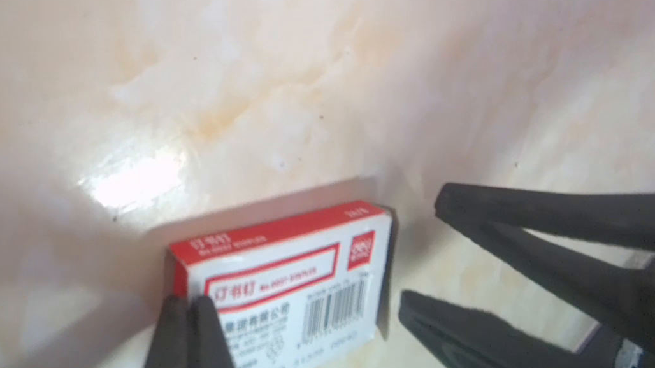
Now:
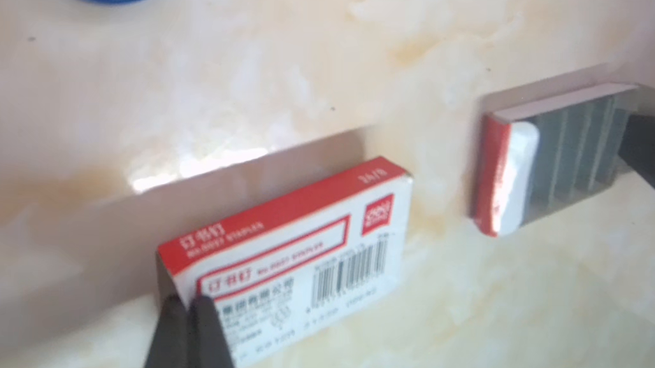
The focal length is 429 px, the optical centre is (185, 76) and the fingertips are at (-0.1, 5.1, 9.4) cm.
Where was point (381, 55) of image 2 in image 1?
[171, 139]
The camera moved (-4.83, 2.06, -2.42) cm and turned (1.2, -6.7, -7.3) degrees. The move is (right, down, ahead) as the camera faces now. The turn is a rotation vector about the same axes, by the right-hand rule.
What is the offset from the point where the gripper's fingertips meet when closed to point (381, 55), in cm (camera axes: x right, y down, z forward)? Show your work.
Match in image 1: (171, 139)
Lens distortion: small
Corrected for the turn = (171, 139) rotated by (-1.2, 6.7, 7.3) degrees = (213, 149)
Parallax in x = 213 − 381 = -168 px
Pixels from centre = 213 − 185 = 28 px
Depth = (focal length × move right − pixels from centre × move ahead) ÷ parallax = (429 × (-4.83) − 28 × (-2.42)) ÷ (-168) = (-2072.07 − (-67.76)) ÷ (-168) = -2004.31 ÷ (-168) = 11.9 cm
Right of the camera = (x − centre x) × depth ÷ focal length = (381 − 185) × 11.9 ÷ 429 = 5.4 cm
Down from the camera = (y − centre y) × depth ÷ focal length = (55 − 76) × 11.9 ÷ 429 = -0.6 cm
Offset = (right, down, depth) − fingertips = (5.4, -0.6, 11.9) − (-0.1, 5.1, 9.4) = (5.5, -5.7, 2.5) cm
Is that point where the fingertips would close? no
